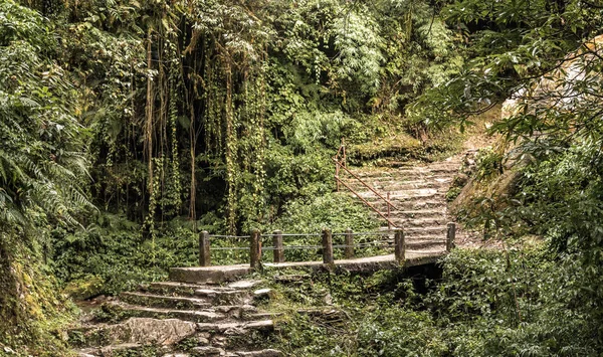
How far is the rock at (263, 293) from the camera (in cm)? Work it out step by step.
Opposite edges: (252, 295), (272, 292)
Physical size: about 31.2 cm
Apparent size = sqrt((272 - 252)^2 + (295 - 292)^2) = 20 px
Focal length: about 610 px
Depth = focal length * physical size / apparent size = 610 * 31.2 / 20 = 951.6 cm
